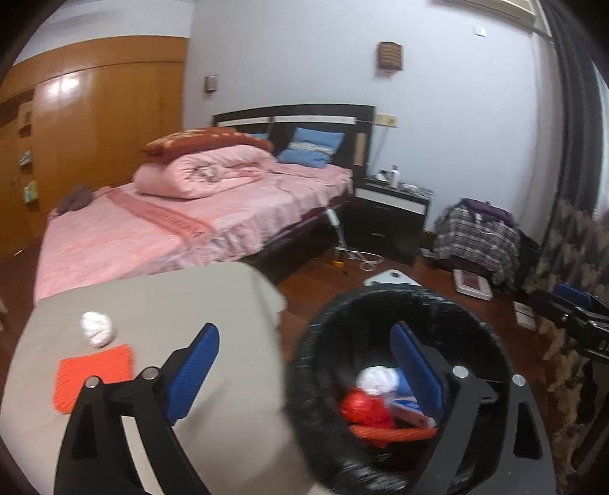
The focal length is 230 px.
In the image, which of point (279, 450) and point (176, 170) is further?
point (176, 170)

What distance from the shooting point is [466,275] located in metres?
1.26

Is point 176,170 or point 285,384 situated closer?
point 285,384

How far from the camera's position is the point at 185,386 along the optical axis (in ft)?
0.23

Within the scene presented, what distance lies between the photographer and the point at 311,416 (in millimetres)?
188

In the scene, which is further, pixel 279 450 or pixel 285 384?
pixel 285 384

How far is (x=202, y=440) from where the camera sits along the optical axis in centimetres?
17.1

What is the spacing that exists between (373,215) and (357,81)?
1.10 metres

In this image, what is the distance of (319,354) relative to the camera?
278 millimetres

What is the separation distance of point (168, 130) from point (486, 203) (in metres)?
3.71

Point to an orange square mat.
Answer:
(95,364)

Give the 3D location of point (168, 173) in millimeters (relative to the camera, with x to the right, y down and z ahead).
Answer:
(-629, -398, 897)

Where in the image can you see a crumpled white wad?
[97,328]

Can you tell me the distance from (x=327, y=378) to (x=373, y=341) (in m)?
0.14

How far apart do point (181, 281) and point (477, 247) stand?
1552mm

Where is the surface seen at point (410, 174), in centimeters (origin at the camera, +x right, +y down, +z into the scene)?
(77.6, -62.6, 150.7)

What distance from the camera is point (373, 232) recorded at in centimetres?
147.7

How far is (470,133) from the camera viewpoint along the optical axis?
3.727 feet

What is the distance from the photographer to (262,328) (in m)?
0.33

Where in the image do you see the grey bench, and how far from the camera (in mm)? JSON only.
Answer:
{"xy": [213, 316], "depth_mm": 335}
